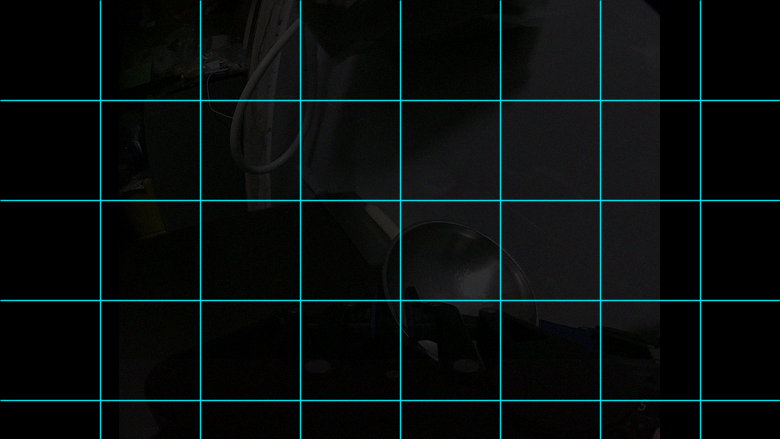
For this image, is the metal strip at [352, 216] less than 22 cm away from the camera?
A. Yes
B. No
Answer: B
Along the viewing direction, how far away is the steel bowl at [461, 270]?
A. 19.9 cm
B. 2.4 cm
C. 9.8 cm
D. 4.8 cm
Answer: A
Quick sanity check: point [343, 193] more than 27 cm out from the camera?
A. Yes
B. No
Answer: A
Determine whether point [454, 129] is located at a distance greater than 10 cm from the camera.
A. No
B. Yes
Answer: B
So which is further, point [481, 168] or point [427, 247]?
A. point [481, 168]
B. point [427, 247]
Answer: A
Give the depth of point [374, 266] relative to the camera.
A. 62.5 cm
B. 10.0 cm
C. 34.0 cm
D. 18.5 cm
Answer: C
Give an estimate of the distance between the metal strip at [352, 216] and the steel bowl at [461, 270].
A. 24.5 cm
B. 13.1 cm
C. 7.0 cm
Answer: A
